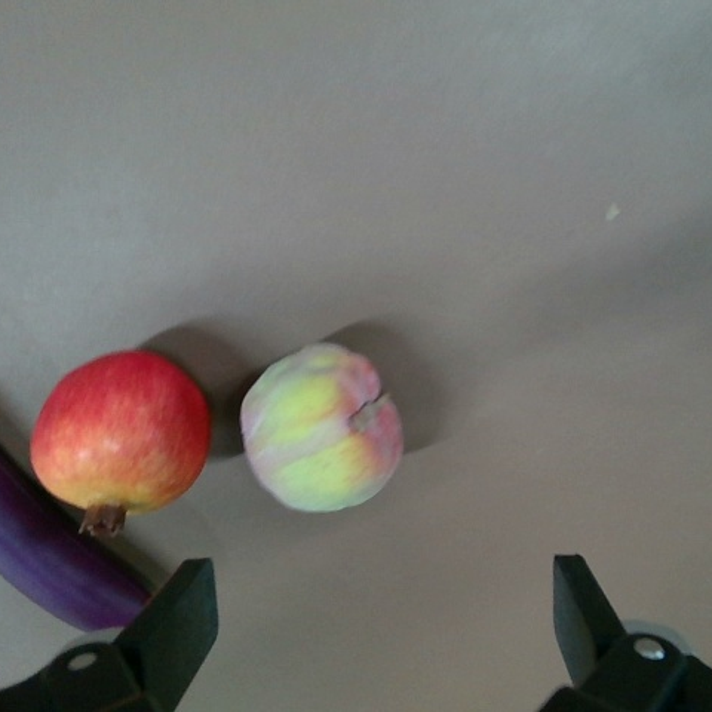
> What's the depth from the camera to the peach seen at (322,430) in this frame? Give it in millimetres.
I'd estimate 243 millimetres.
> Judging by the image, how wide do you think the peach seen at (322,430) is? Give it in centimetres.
7.2 centimetres or so.
